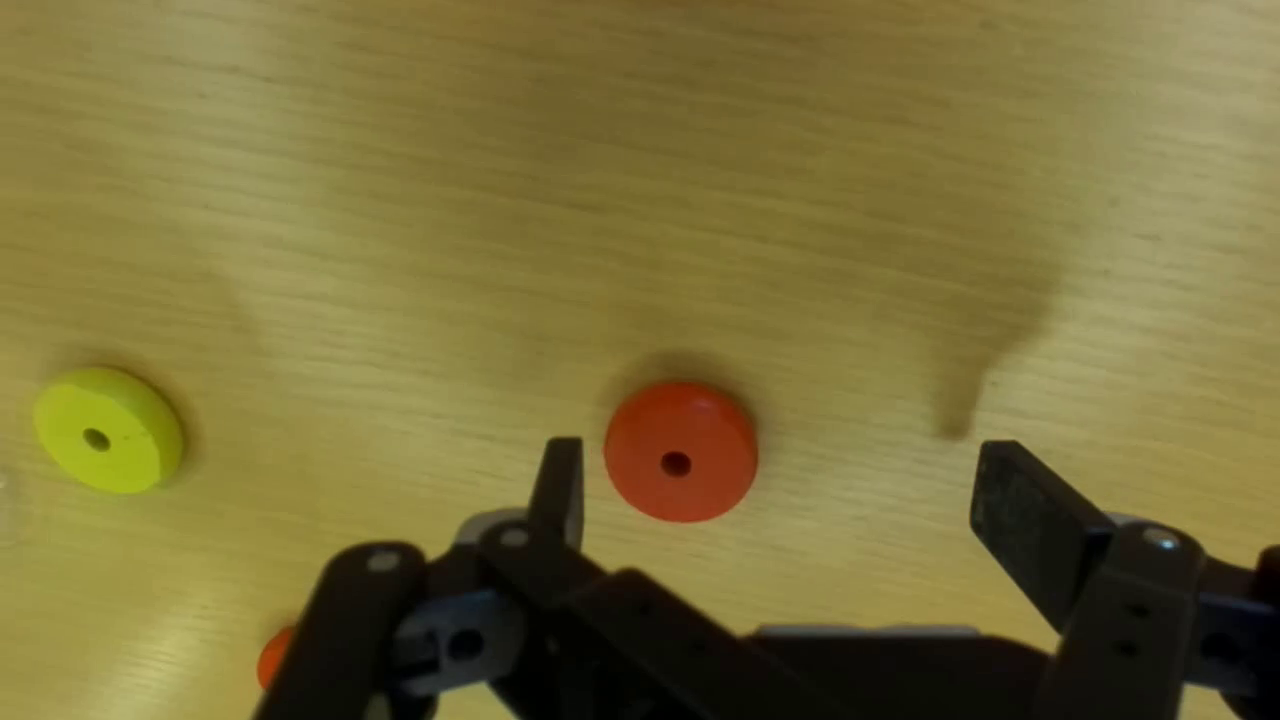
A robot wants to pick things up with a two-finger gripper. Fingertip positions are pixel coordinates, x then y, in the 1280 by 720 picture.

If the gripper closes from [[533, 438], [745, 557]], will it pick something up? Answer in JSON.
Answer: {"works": false, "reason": "slips"}

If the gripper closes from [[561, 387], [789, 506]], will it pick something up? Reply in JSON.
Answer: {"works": true}

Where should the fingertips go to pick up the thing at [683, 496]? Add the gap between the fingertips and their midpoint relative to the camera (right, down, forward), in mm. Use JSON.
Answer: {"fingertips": [[564, 428], [800, 466]], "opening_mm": 59, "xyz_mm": [9, 20, 182]}

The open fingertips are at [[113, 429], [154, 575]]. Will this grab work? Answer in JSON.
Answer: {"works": false, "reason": "finger_hits_object"}

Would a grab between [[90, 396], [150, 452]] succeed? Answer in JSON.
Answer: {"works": false, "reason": "too_narrow"}

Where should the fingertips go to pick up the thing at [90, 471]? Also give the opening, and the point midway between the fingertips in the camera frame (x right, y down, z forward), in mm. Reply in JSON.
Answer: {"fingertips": [[32, 342], [201, 499]], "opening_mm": 59, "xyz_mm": [-145, 17, 204]}

